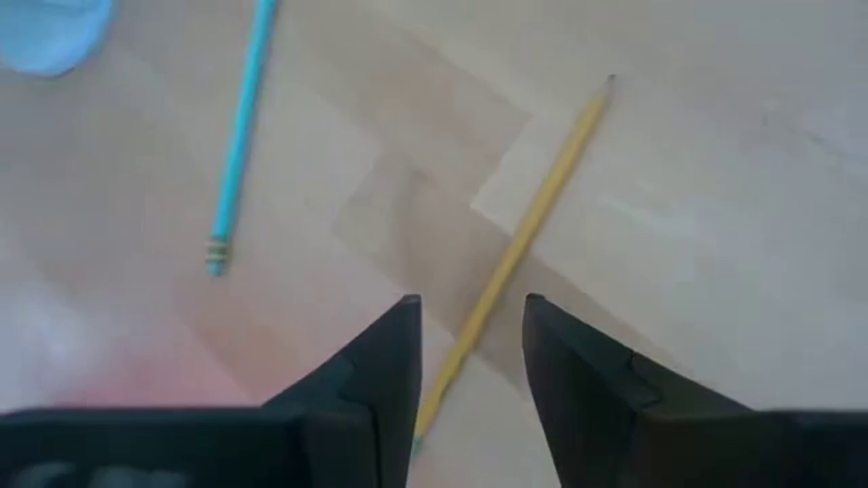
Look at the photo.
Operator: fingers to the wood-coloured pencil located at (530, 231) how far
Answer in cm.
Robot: 8.0
